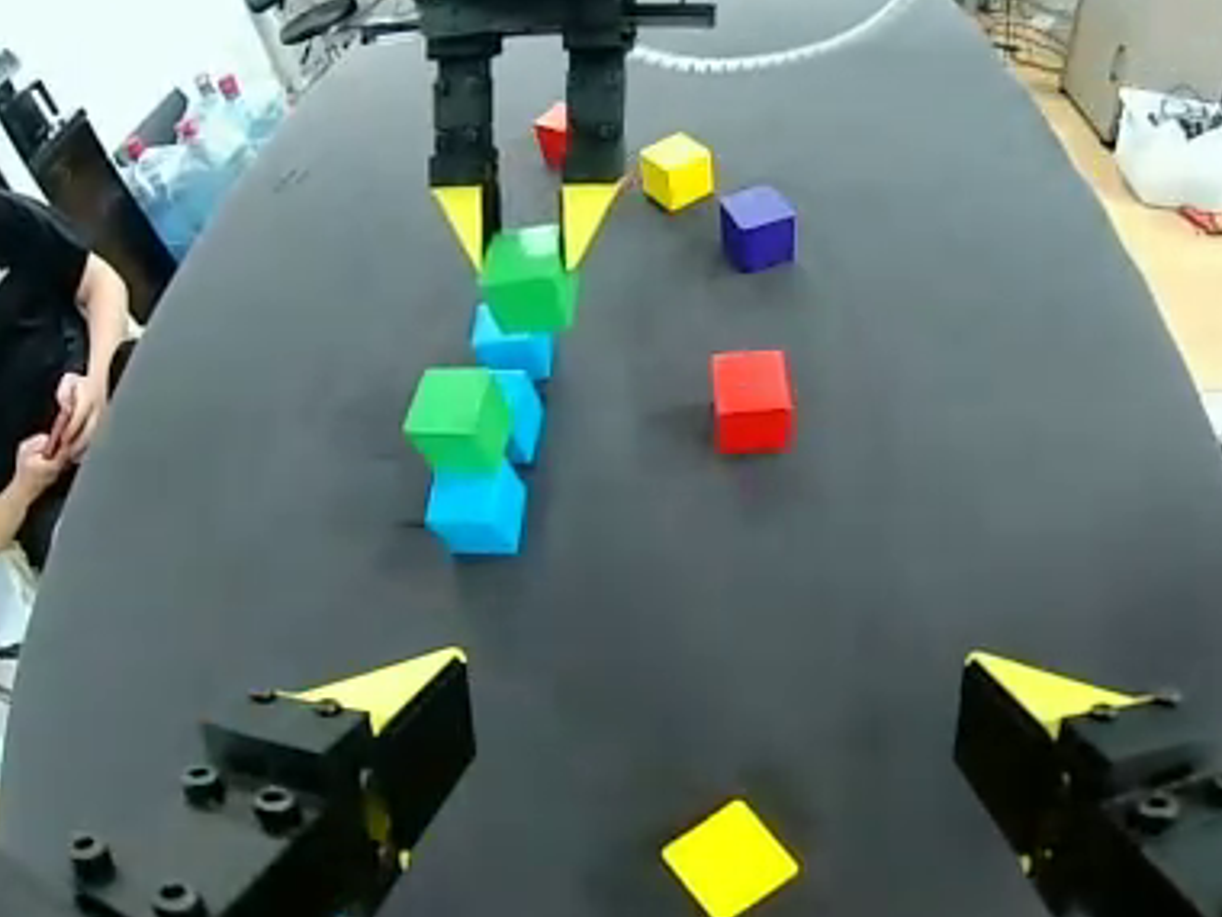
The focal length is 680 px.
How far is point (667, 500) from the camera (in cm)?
27.8
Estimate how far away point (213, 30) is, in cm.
181.5
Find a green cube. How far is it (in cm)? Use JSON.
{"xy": [458, 419], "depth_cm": 23.6}
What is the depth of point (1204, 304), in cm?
134.4
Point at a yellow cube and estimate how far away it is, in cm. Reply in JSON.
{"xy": [728, 860], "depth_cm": 17.2}
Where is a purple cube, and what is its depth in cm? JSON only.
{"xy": [757, 223], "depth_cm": 32.9}
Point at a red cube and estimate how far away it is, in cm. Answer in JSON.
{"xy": [750, 384], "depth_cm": 27.3}
